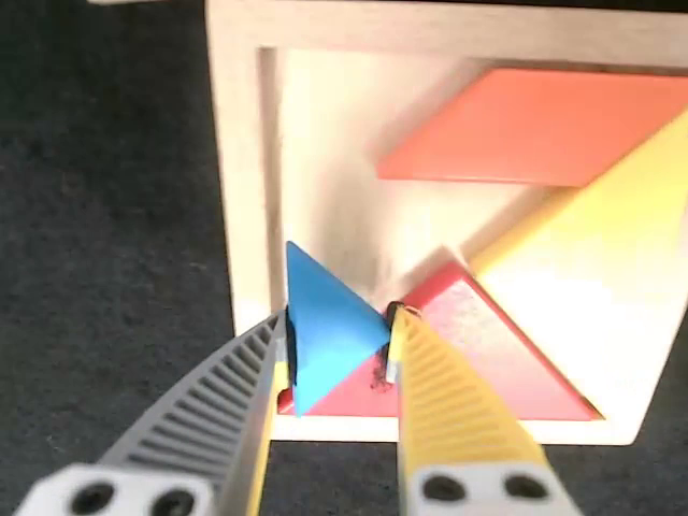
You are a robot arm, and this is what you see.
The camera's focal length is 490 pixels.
Range to the orange parallelogram at x=536, y=128 in cm? Round it. Write numbers in words.
eleven centimetres
Tell me the distance between pixel x=69, y=326 and the square wooden tray at x=232, y=162. Give it in cm. Round it. Write numbers in words.
seven centimetres
From this vantage point, how far off is the red triangle at x=496, y=355 in cm? Round it. Write numbers in words.
fourteen centimetres
I'd like to know the distance between the red triangle at x=496, y=355 and the yellow triangle at x=614, y=248. Give it in cm. Round it. Write numbers in words.
four centimetres
What's the distance to the small blue triangle at x=323, y=344 from the camera position in cm? Round it. Write numbers in words.
eleven centimetres
What's the as-the-crow-flies distance from the small blue triangle at x=323, y=344 to pixel x=517, y=383 in cm? Round it. Write numbers in words.
seven centimetres
Check whether the distance from the camera to the yellow triangle at x=614, y=248 exceeds 6 centimetres. Yes or no?
yes
In terms of distance to the camera, which is greater: pixel x=240, y=116 or pixel x=69, y=326?
pixel x=69, y=326
